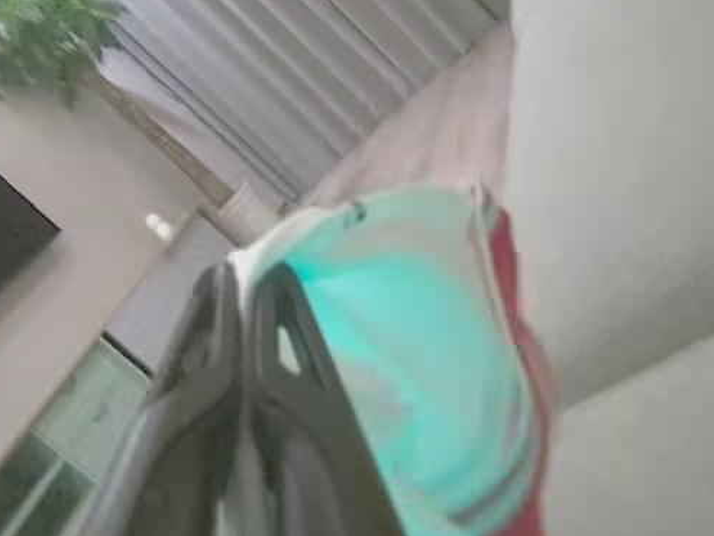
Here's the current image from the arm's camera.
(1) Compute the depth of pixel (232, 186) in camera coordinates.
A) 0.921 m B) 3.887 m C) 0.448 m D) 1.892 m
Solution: B
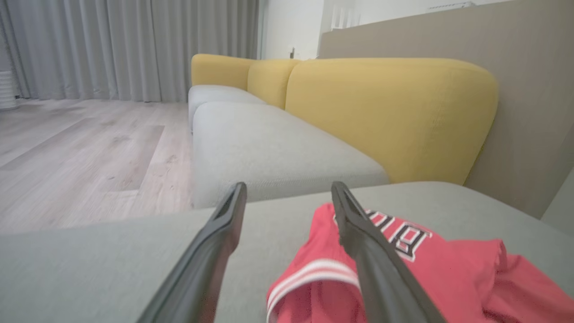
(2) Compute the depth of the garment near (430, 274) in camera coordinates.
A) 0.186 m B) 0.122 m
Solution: A
